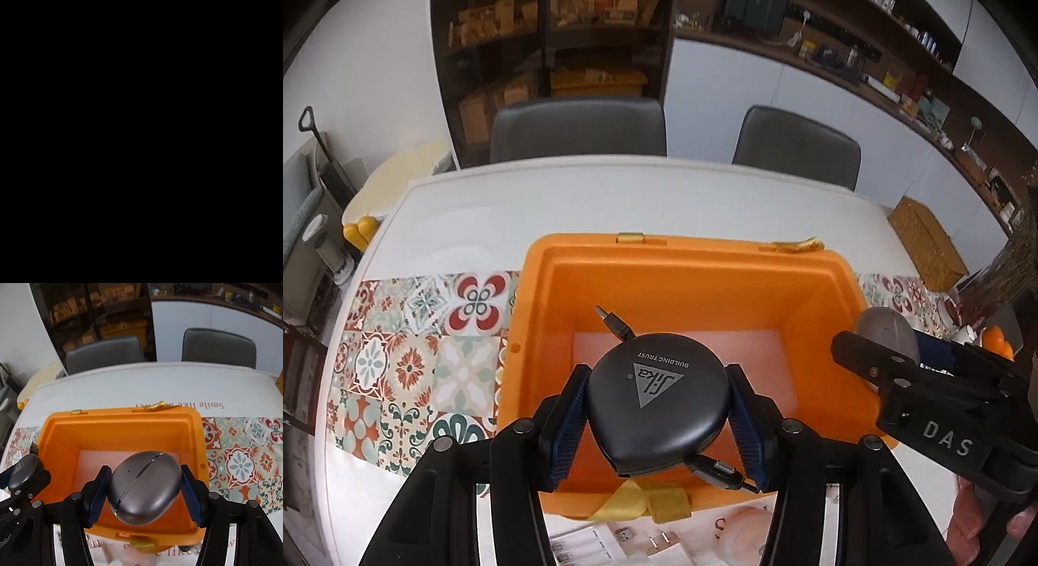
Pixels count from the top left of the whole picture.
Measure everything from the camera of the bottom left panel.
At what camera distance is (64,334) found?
0.967 metres

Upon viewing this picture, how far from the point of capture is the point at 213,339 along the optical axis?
48.4 cm

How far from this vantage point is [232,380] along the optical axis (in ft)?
1.496

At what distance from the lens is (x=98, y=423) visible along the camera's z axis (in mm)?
246

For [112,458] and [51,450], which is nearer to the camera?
[51,450]

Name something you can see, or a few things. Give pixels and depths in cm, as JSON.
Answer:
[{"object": "grey oval case", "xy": [145, 488], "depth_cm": 8.4}, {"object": "patterned tile runner", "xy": [258, 457], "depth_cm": 27.8}, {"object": "white table", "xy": [119, 383], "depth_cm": 51.4}]

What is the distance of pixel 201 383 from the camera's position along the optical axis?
46.0 centimetres

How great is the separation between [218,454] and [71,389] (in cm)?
59.0

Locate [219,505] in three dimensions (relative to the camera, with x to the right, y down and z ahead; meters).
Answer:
(0.042, 0.044, 0.060)

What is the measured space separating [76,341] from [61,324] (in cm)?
23.4

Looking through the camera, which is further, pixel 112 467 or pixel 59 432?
pixel 112 467

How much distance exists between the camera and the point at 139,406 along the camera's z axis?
433mm

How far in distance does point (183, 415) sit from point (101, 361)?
52.4 centimetres

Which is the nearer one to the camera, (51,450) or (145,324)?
(51,450)

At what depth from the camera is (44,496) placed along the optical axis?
20.3 cm

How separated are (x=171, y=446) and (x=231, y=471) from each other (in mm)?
163

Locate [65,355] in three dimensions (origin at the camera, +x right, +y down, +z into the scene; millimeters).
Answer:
(-712, -655, 1094)

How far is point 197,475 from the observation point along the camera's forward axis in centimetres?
15.7
